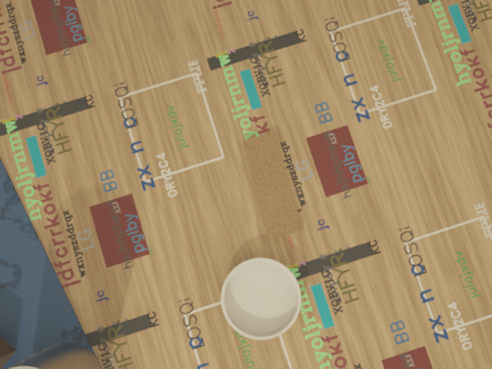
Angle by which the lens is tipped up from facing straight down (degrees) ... 6 degrees
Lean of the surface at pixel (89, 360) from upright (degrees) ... 3 degrees
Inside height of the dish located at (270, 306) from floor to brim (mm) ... 8 millimetres
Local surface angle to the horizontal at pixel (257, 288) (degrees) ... 0 degrees
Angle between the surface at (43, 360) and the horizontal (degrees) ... 89 degrees
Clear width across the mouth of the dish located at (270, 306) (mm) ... 58 millimetres
